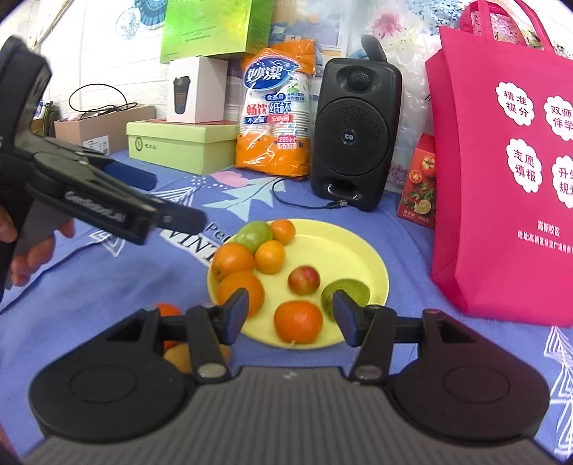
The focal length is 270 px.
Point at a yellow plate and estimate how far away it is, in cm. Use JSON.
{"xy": [344, 243], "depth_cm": 32.1}
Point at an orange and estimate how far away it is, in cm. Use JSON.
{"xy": [298, 322], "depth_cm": 19.5}
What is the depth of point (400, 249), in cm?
32.1
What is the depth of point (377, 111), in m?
0.332
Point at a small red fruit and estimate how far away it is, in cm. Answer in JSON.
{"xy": [303, 280], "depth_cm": 24.7}
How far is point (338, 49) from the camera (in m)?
0.416
